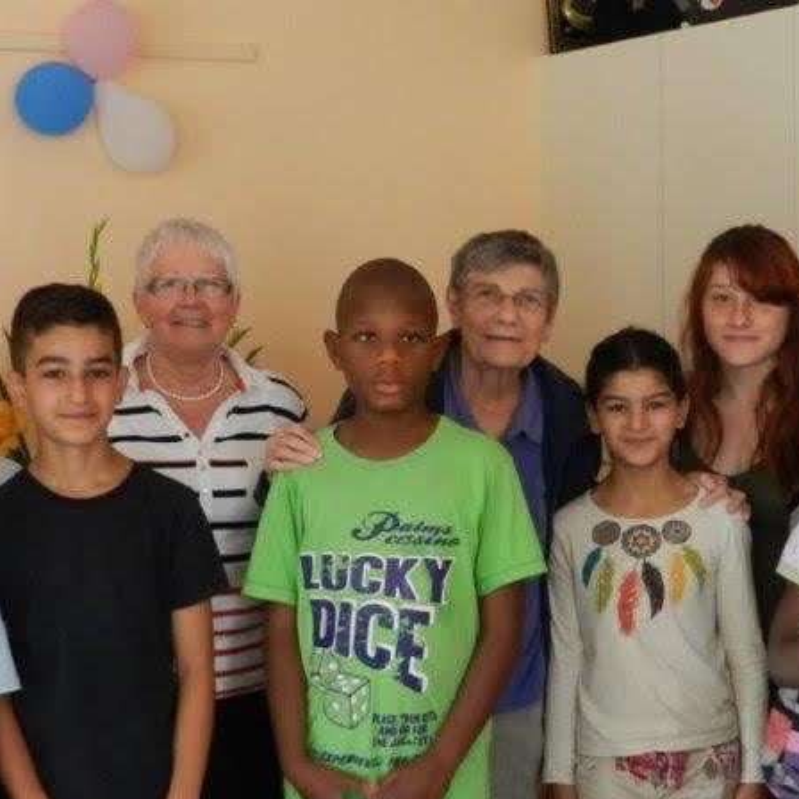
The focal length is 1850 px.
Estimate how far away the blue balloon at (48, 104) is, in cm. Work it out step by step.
Endpoints: (12, 99), (95, 99)
Actual span ≈ 18.3 cm
Span in pixels = 95 − 12 = 83 px
Distance = focal length × actual span / span in pixels = 1850 × 18.3 / 83 = 407.9 cm
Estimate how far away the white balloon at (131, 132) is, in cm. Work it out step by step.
Endpoints: (128, 87), (129, 171)
Actual span ≈ 19.1 cm
Span in pixels = √((129 − 128)² + (171 − 87)²) = 84 px
Distance = focal length × actual span / span in pixels = 1850 × 19.1 / 84 = 420.7 cm
